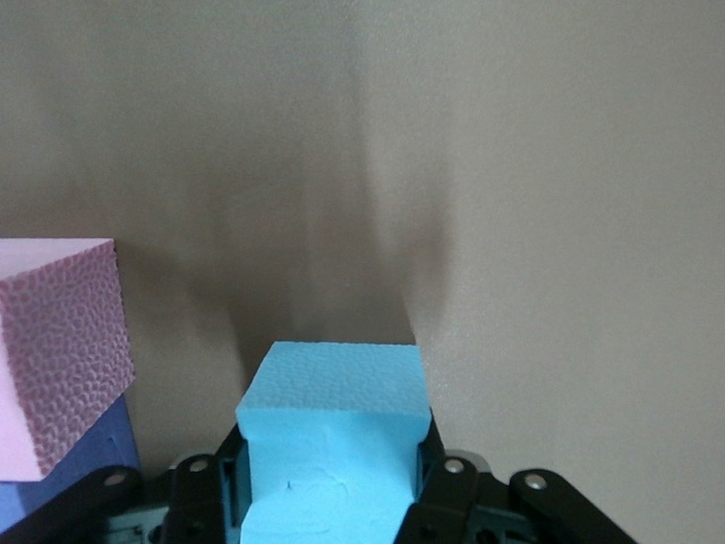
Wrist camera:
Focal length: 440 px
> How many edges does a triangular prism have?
A triangular prism has nine edges.
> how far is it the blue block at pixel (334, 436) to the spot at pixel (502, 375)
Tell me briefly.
It comes to 9.3 centimetres.
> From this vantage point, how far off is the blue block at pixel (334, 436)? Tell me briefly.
Close to 12.6 centimetres.
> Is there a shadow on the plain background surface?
Yes, there is
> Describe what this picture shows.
A black gripper holds a light blue foam block over a plain greyish-beige surface, with a pink block and a darker blue one at the left.
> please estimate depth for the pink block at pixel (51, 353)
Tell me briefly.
Looks like 13.0 centimetres.
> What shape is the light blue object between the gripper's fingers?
Roughly a cube
